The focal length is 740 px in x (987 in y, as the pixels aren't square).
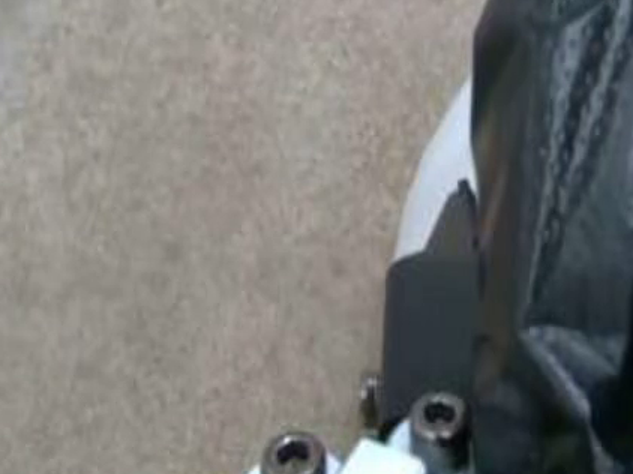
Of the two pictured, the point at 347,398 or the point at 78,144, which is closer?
the point at 347,398

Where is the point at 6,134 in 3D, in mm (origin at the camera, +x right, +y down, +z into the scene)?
(-187, -47, 478)

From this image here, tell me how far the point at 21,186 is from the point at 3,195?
10mm

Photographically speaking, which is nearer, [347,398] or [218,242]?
[347,398]

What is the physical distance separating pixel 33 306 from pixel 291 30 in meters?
0.225

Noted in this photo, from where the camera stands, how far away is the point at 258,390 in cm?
38.0

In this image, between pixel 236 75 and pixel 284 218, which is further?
pixel 236 75

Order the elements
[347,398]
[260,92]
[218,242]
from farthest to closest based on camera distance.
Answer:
[260,92] → [218,242] → [347,398]

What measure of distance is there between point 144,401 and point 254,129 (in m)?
0.156

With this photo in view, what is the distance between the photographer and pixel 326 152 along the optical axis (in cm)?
46.7

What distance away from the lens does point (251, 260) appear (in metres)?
0.422

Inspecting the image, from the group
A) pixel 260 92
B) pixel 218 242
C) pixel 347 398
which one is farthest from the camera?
pixel 260 92

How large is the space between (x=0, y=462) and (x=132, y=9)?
269 mm

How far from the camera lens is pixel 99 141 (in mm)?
474

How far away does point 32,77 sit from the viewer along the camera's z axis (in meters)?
0.507

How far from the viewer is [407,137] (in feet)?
1.550

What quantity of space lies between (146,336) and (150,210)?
0.069m

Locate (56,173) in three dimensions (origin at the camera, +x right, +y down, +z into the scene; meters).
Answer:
(-0.152, -0.028, 0.461)

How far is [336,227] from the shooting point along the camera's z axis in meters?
0.434

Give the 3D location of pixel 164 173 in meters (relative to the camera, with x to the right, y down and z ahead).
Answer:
(-0.090, -0.029, 0.460)

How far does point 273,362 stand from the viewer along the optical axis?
0.388 meters

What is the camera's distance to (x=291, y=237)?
0.431 metres

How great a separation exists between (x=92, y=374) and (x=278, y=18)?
24.2 cm
